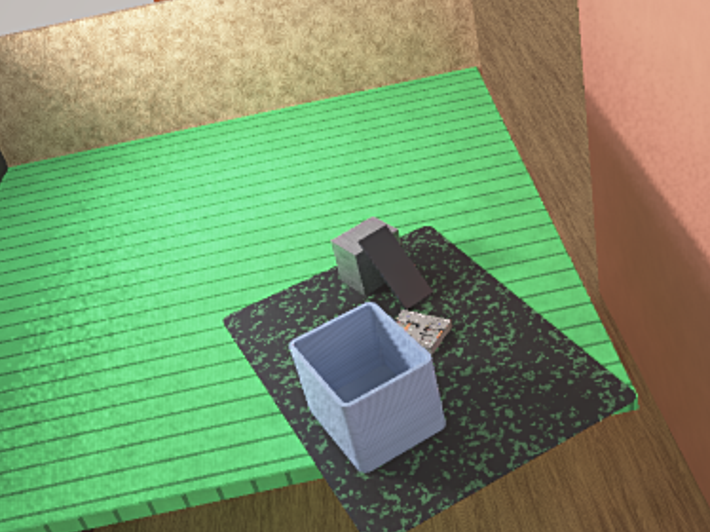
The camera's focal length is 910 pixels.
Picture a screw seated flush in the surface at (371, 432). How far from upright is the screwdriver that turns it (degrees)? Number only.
90
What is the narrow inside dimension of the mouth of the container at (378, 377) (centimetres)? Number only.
11.9
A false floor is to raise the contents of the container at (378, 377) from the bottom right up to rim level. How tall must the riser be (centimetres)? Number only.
10.8
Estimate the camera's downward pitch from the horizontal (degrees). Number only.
34
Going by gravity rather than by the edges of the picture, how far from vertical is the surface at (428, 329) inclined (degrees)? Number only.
90
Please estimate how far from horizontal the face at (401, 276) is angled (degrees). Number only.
44
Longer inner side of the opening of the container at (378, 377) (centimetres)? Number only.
15.0
